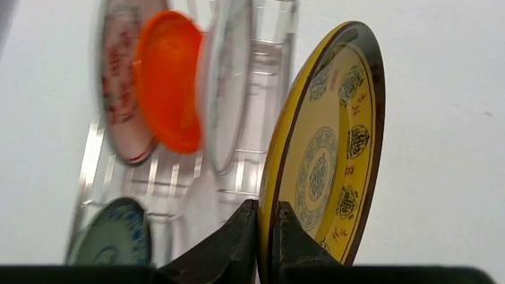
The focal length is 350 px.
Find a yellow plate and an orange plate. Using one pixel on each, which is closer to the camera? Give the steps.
Yellow plate: pixel (323, 159), depth ~ 20.3 cm
Orange plate: pixel (170, 40), depth ~ 36.7 cm
Compare the depths: 20.3 < 36.7
Closer: yellow plate
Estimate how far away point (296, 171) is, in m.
0.17
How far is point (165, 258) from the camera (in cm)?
43.2
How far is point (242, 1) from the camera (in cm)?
33.6
